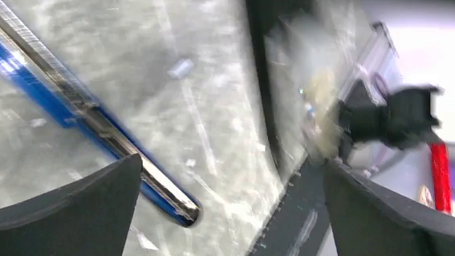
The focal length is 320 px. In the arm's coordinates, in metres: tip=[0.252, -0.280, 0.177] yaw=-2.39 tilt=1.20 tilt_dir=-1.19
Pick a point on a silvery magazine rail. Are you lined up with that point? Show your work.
Silvery magazine rail: at (19, 57)
Where the gripper would land if lowered straight down: (107, 170)
Offset right in the picture ≈ -0.074 m
Offset up in the picture ≈ 0.080 m
Picture right, in the arm's axes = (cos(yaw), sin(yaw)) = (cos(-2.39), sin(-2.39)) = (-0.731, -0.683)
Picture up, in the arm's axes = (-sin(yaw), cos(yaw)) = (0.683, -0.731)
Move = offset right · picture right + offset up · picture up = -0.074 · (-0.731, -0.683) + 0.080 · (0.683, -0.731) = (0.109, -0.008) m
Target = tip + move = (0.252, -0.280) + (0.109, -0.008) = (0.361, -0.288) m
Length of the move = √(0.109² + (-0.008)²) = 0.109 m
Lined up (within 0.02 m)? 0.109 ≥ 0.02, so no
